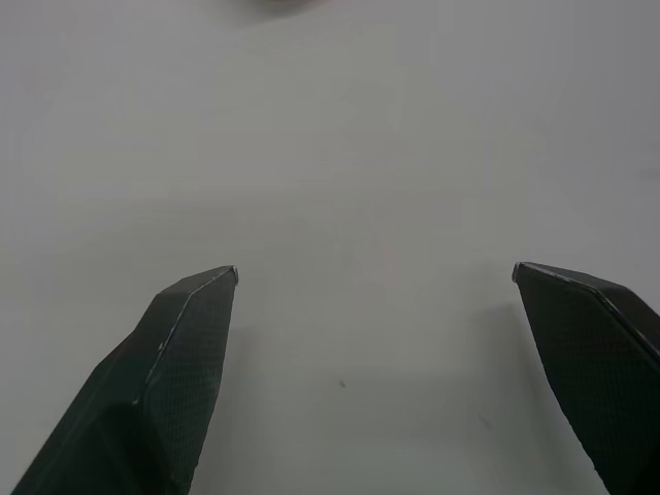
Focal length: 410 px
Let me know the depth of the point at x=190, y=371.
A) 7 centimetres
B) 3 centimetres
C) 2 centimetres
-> A
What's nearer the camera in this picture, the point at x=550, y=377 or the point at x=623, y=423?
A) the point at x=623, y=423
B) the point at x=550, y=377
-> A
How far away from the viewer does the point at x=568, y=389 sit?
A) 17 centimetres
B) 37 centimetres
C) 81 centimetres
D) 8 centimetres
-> D
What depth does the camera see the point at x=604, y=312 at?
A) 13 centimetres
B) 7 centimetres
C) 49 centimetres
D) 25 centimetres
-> B
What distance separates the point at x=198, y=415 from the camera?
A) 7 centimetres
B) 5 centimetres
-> A
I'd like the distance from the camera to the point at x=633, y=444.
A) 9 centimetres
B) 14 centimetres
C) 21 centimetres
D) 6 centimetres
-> D
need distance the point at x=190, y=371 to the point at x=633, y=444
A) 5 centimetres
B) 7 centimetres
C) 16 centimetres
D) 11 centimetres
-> B
